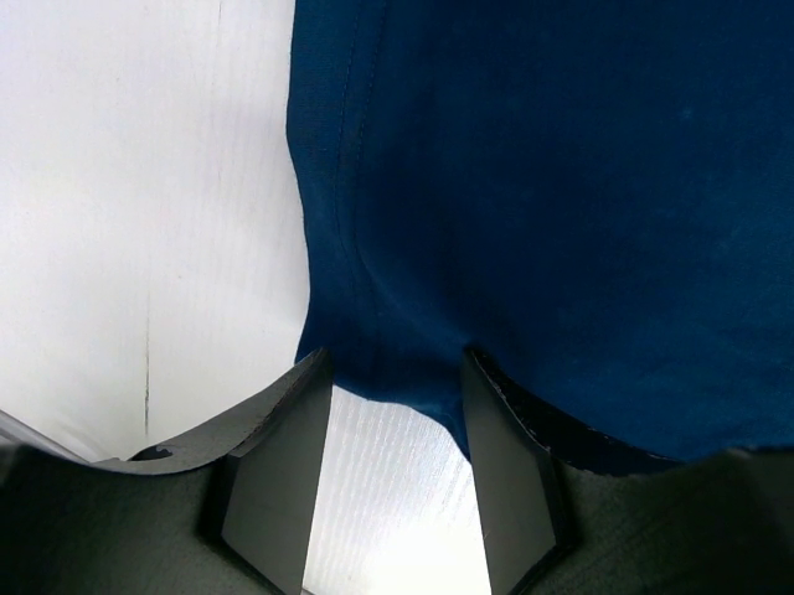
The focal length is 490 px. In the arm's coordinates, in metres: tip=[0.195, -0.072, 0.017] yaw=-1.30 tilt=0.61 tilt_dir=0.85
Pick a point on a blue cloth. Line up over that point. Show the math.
Blue cloth: pixel (547, 185)
Where the gripper would land: (398, 349)
Gap right in the picture ≈ 0.041 m
Gap up in the picture ≈ 0.055 m
Picture right, in the arm's axes = (cos(yaw), sin(yaw)) = (cos(-1.30), sin(-1.30)) = (0.267, -0.964)
Picture up, in the arm's axes = (-sin(yaw), cos(yaw)) = (0.964, 0.267)
Move = gap right * picture right + gap up * picture up = 0.041 * (0.267, -0.964) + 0.055 * (0.964, 0.267) = (0.064, -0.025) m
New position = tip + move = (0.195, -0.072) + (0.064, -0.025) = (0.259, -0.097) m
Length of the move = sqrt(0.064^2 + (-0.025)^2) = 0.069 m
Lined up before moving (within 0.02 m)? 0.069 >= 0.02, so no
